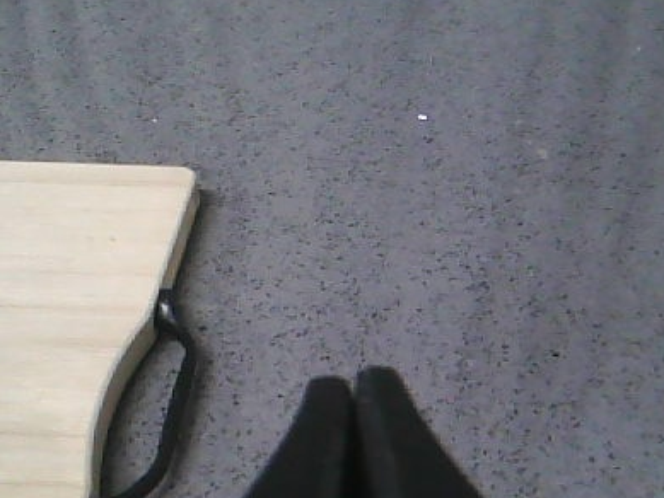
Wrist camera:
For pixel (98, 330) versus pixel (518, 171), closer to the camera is pixel (98, 330).
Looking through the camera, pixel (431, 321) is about 360 millimetres away.
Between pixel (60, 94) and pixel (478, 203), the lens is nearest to pixel (478, 203).
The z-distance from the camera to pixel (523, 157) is 446 millimetres.
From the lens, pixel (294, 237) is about 402 millimetres away.
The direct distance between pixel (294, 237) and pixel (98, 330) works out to 105 millimetres.
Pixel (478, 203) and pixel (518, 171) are 36 millimetres apart.
